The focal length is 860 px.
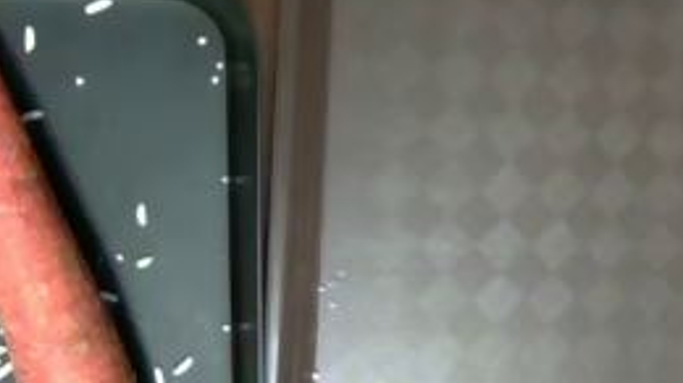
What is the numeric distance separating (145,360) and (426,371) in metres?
0.082

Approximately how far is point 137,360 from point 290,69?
0.094 metres

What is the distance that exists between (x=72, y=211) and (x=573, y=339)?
0.506ft

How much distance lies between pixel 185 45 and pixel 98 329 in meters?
0.079

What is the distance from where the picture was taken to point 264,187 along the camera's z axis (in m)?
0.253

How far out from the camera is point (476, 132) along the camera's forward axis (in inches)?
10.05

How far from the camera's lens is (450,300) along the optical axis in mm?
264

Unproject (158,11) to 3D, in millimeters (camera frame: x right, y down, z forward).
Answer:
(-48, -50, 245)

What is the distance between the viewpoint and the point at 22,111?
0.811 feet

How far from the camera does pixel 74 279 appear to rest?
240 millimetres

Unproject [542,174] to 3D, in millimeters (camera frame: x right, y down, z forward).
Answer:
(63, -5, 259)

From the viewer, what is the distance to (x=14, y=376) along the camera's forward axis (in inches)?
10.23

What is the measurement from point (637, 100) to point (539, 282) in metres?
0.065

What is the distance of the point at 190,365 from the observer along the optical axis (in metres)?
0.263

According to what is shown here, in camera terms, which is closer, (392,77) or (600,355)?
(392,77)

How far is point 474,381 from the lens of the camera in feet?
0.886

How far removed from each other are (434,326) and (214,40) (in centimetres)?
10.7

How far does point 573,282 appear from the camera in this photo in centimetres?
26.6

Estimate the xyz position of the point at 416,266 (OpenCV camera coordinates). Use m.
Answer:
(0.024, 0.023, 0.262)
